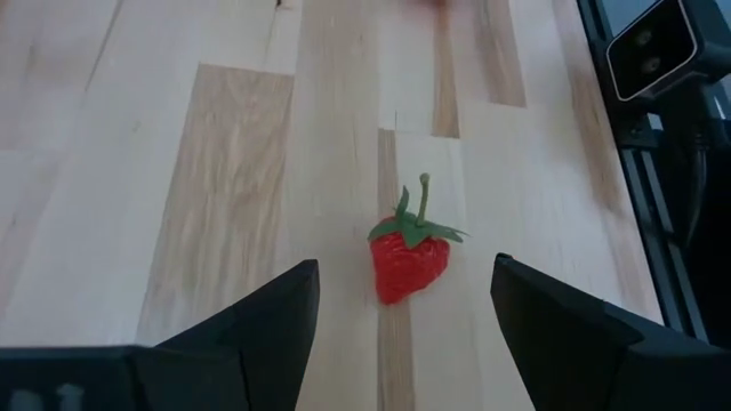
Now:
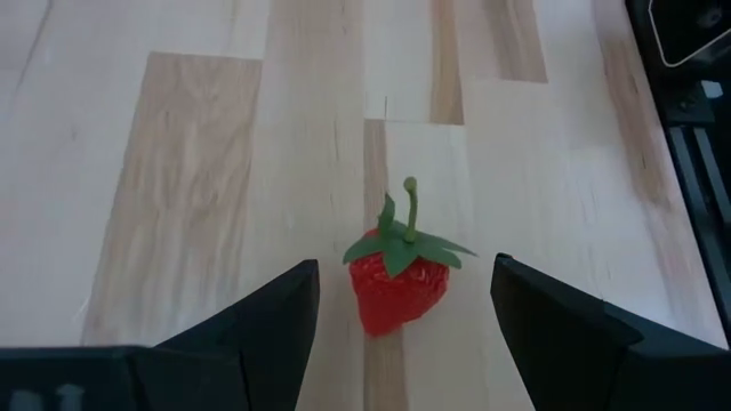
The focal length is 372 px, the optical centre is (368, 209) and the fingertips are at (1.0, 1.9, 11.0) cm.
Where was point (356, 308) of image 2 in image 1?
[373, 280]
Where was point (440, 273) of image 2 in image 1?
[444, 249]
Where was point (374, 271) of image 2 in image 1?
[392, 246]
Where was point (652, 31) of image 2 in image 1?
[609, 71]
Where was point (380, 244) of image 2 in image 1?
[397, 226]
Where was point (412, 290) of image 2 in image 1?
[421, 264]
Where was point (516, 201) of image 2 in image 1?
[502, 202]
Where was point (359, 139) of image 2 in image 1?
[374, 145]
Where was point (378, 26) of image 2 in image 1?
[390, 54]
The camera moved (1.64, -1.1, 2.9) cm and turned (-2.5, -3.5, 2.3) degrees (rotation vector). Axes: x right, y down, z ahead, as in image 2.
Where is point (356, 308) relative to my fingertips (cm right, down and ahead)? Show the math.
Same point in image 1: (373, 280)
Lens distortion: small
Corrected for the turn = (373, 280) rotated by (2.5, 3.5, -2.3) degrees = (398, 263)
Shift in y = 263 - 308 = -45 px
Pixels from centre = 263 - 209 = 54 px
Depth = (focal length * move down - pixels from centre * move ahead) / shift = (372 * (-1.1) - 54 * 2.9) / (-45) = (-409.2 - 156.6) / (-45) = -565.8 / (-45) = 12.6 cm
Right of the camera = (x - centre x) * depth / focal length = (356 - 368) * 12.6 / 372 = -0.4 cm
Down from the camera = (y - centre y) * depth / focal length = (308 - 209) * 12.6 / 372 = 3.4 cm
Offset = (right, down, depth) - fingertips = (-0.4, 3.4, 12.6) - (1.0, 1.9, 11.0) = (-1.4, 1.5, 1.6) cm
Between the fingers? no
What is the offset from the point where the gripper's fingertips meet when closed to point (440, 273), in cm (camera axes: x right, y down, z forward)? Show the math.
Same point in image 1: (444, 249)
Lens distortion: small
Corrected for the turn = (444, 249) rotated by (2.5, 3.5, -2.3) degrees = (469, 230)
Shift in y = 230 - 273 = -43 px
Pixels from centre = 230 - 209 = 21 px
Depth = (focal length * move down - pixels from centre * move ahead) / shift = (372 * (-1.1) - 21 * 2.9) / (-43) = (-409.2 - 60.9) / (-43) = -470.1 / (-43) = 10.9 cm
Right of the camera = (x - centre x) * depth / focal length = (440 - 368) * 10.9 / 372 = 2.1 cm
Down from the camera = (y - centre y) * depth / focal length = (273 - 209) * 10.9 / 372 = 1.9 cm
Offset = (right, down, depth) - fingertips = (2.1, 1.9, 10.9) - (1.0, 1.9, 11.0) = (1.1, 0.0, -0.1) cm
Between the fingers? yes
